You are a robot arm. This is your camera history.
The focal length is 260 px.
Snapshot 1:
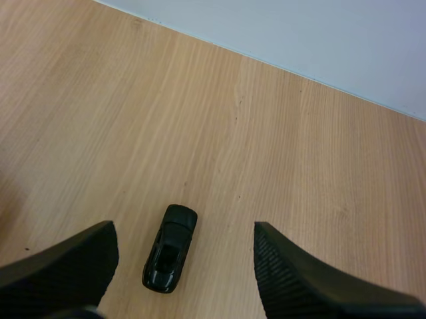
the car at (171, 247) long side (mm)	66
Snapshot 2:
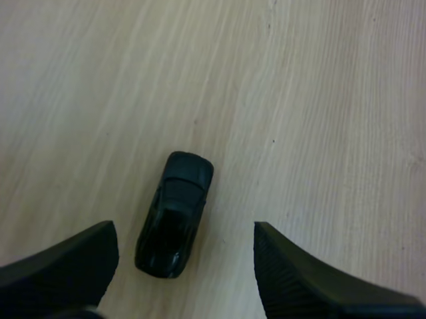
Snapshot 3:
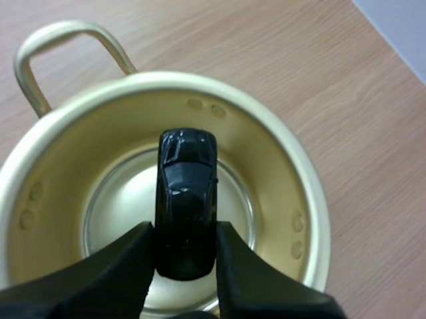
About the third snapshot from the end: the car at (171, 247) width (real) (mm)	26
